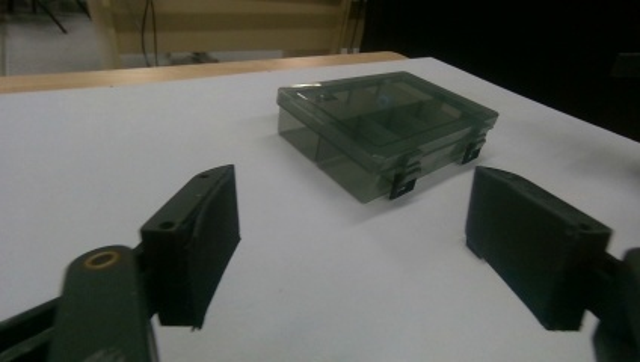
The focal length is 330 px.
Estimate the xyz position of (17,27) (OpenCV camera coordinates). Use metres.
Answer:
(-2.098, -1.063, 2.270)

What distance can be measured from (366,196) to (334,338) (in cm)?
11.6

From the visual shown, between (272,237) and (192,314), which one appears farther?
(272,237)

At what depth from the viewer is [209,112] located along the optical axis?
34.9cm

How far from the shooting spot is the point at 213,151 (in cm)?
29.2

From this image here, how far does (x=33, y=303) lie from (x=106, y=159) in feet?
0.424

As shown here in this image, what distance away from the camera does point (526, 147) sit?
0.403 meters

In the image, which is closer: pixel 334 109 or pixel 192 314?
pixel 192 314

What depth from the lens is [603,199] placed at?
1.080 feet

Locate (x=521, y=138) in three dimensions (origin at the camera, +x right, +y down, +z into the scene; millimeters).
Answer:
(263, -55, 421)

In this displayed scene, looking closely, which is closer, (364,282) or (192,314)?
(192,314)

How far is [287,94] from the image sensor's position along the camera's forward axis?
0.993 ft

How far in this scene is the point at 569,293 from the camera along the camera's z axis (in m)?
0.071

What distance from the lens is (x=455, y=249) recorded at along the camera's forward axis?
0.794 feet

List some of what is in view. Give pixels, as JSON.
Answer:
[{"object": "box", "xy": [384, 128]}]

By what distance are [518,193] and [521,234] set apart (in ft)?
0.034

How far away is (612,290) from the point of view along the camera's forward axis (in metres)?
0.064

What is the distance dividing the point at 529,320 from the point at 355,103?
0.236m
